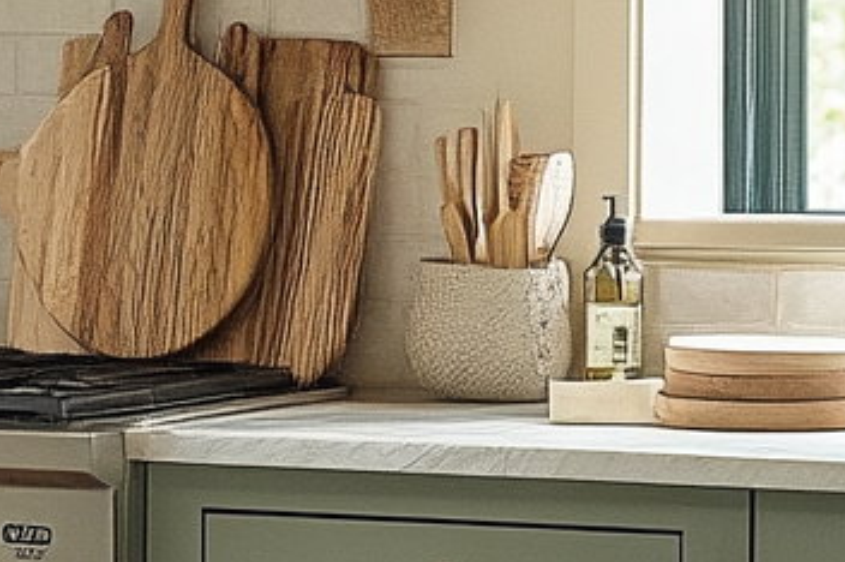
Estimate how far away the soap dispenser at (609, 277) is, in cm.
496.1
